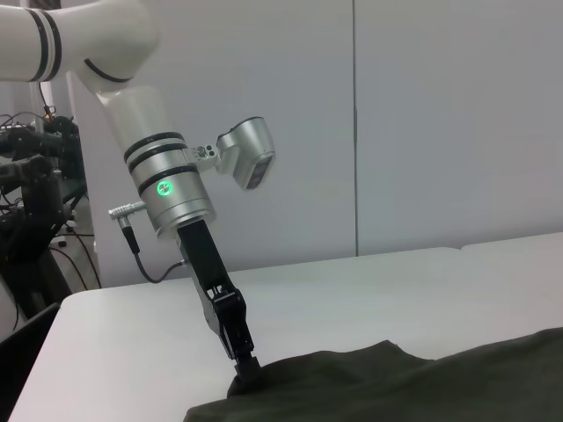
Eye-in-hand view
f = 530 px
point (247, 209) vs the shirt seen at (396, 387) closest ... The shirt seen at (396, 387).
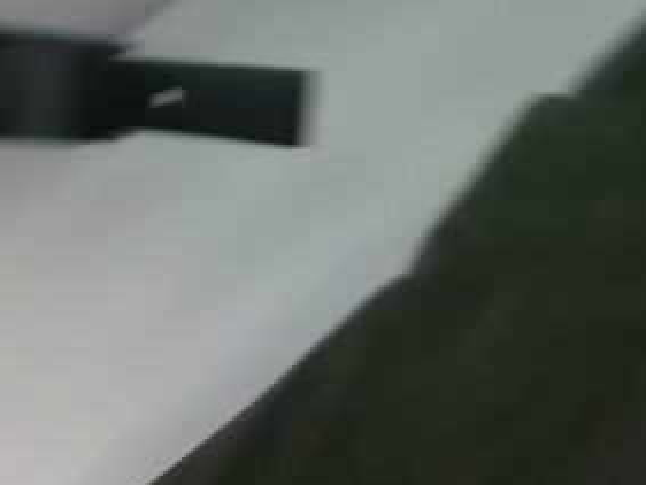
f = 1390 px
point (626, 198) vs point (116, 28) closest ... Point (626, 198).
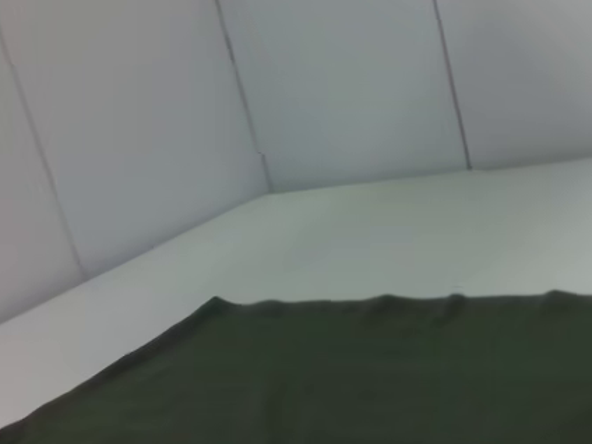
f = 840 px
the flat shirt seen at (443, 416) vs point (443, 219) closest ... The flat shirt seen at (443, 416).
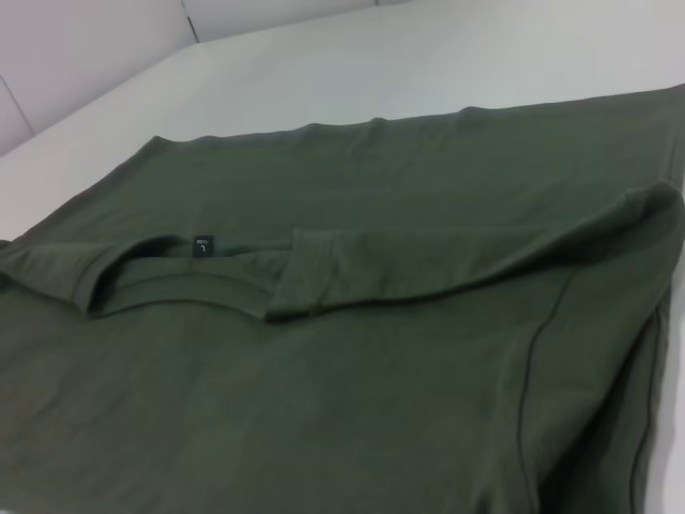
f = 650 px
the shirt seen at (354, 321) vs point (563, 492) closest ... Point (563, 492).
